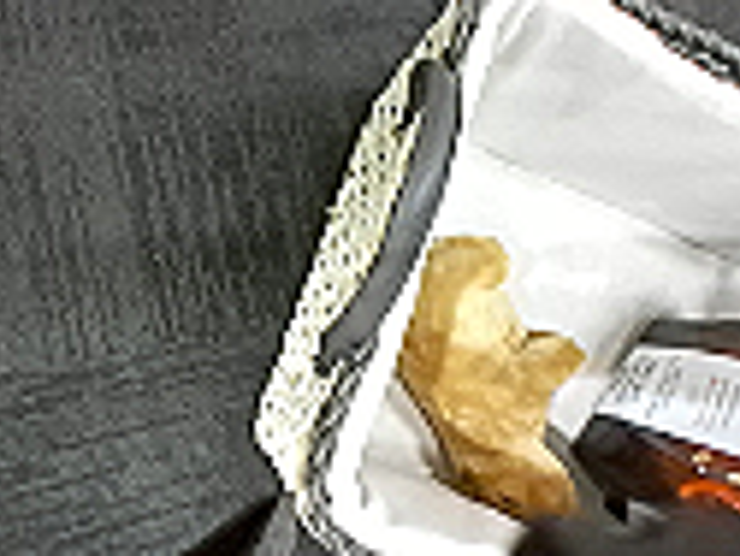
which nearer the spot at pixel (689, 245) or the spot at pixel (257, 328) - the spot at pixel (257, 328)
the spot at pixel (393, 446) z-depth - 14.2 in
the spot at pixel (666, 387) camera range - 14.2 in
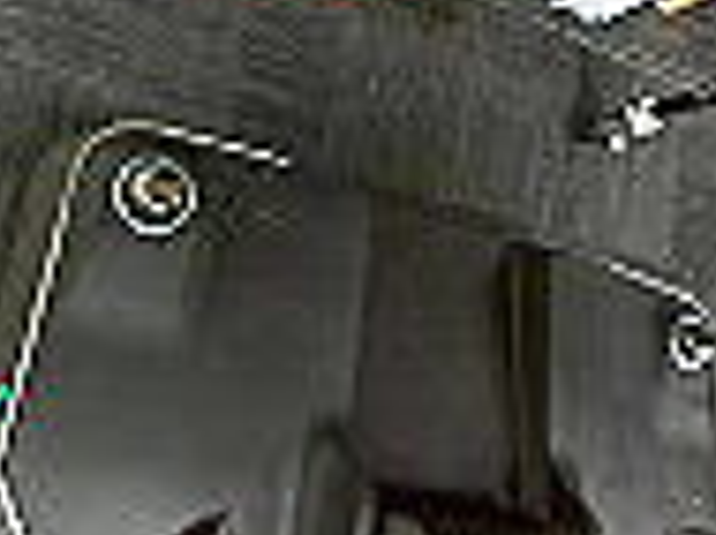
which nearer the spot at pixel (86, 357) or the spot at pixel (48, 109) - the spot at pixel (86, 357)
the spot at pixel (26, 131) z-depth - 26.1 in
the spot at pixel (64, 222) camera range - 16.8 in
